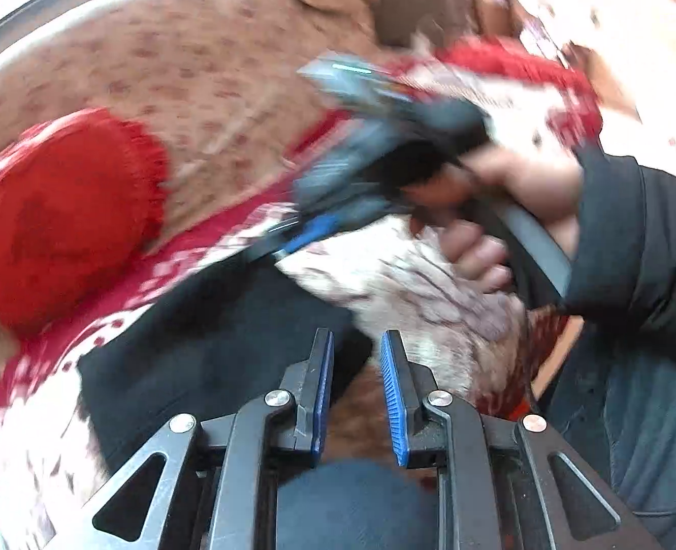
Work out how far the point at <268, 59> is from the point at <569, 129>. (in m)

0.64 meters

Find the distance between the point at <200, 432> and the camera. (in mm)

69 millimeters

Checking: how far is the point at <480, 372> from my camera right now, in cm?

22 centimeters

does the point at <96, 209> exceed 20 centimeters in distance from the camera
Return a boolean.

True

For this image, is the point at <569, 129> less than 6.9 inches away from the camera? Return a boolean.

False

